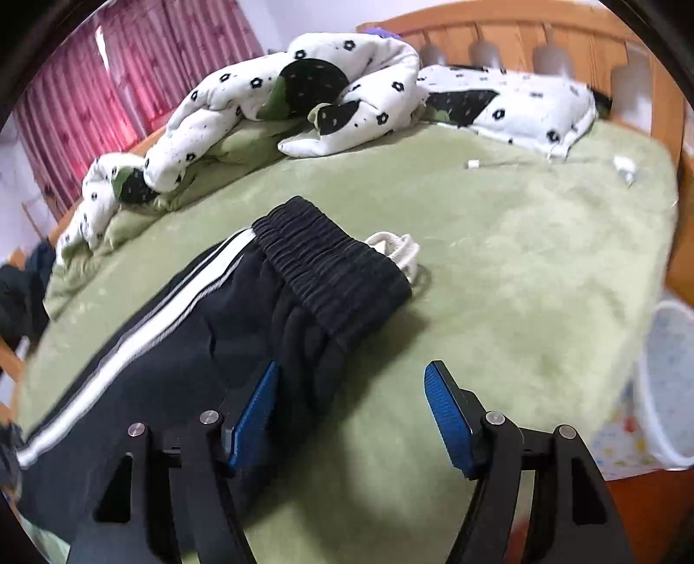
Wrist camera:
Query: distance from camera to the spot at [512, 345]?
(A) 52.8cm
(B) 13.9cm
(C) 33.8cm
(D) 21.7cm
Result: (B)
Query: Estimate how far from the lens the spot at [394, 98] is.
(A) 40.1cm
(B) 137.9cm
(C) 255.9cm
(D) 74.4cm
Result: (A)
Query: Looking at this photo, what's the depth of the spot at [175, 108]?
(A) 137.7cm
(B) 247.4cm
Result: (A)
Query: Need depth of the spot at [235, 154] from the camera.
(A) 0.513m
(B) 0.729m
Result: (A)
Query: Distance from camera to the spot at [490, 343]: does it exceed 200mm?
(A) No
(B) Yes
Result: (A)
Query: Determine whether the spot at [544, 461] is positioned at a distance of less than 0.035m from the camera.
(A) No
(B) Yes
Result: (A)
